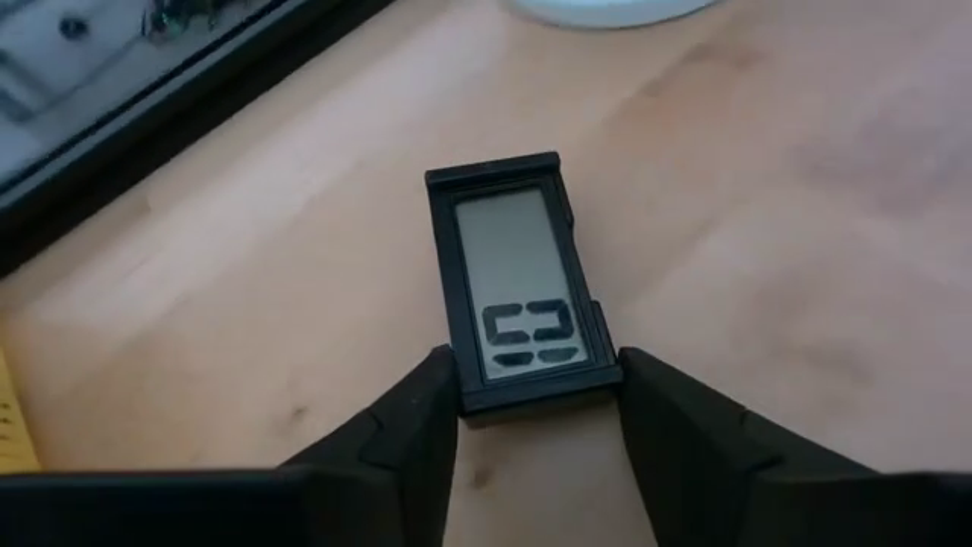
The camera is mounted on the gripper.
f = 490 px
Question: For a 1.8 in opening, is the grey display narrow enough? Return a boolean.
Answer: true

